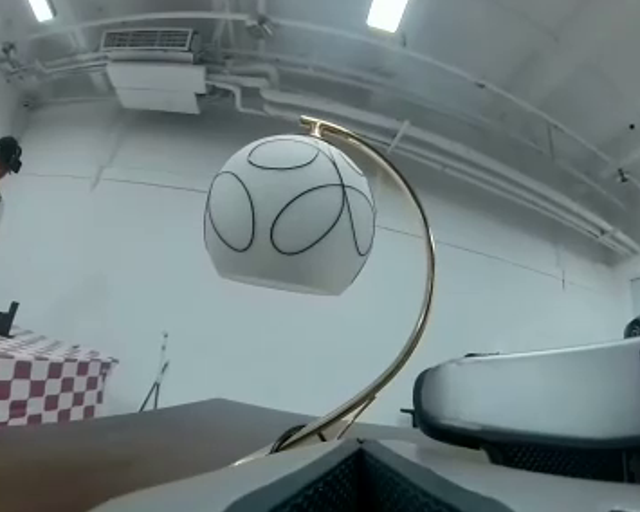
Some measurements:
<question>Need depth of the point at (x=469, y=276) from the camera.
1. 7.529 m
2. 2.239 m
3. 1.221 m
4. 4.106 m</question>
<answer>2. 2.239 m</answer>
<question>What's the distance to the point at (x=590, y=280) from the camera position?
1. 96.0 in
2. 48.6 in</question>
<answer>1. 96.0 in</answer>
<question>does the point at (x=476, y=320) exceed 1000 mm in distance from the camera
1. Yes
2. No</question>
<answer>1. Yes</answer>
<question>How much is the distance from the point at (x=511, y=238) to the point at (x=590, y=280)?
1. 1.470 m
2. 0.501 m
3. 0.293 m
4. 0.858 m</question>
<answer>1. 1.470 m</answer>
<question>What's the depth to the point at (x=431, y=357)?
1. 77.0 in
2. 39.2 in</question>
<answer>1. 77.0 in</answer>
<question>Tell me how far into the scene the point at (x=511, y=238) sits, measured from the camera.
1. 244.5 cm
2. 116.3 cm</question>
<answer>1. 244.5 cm</answer>
